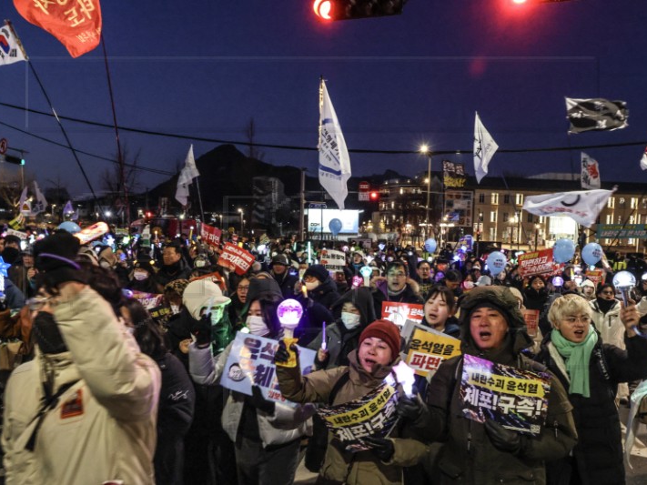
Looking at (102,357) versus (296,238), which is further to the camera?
(296,238)

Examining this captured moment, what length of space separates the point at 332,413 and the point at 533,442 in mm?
1087

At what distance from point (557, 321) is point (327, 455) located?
202 centimetres

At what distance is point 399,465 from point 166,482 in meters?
1.73

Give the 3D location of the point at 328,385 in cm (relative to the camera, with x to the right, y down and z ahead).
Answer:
(3, 90, 300)

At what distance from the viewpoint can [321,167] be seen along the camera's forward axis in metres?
10.9

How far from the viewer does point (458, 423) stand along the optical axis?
2.70 m

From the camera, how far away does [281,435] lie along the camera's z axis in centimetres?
339

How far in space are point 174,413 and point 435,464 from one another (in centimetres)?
167

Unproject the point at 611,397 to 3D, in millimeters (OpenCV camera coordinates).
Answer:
(2028, 1092, 3424)

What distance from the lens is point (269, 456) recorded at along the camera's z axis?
344 cm

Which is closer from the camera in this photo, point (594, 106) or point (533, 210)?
point (533, 210)

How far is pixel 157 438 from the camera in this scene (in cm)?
320

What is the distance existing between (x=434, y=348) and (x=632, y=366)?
1.36m

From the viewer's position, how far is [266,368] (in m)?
3.47

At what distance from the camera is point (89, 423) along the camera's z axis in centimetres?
177

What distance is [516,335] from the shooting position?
279 cm

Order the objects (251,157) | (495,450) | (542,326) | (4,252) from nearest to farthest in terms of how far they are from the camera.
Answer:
(495,450) → (542,326) → (4,252) → (251,157)

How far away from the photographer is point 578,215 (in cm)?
1005

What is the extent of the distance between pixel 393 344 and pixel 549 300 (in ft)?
20.8

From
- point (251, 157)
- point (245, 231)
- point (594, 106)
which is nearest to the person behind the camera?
point (594, 106)

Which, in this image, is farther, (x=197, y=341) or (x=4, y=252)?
(x=4, y=252)

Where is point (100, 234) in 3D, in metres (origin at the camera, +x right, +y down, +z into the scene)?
(-2.81, -0.10, 5.91)
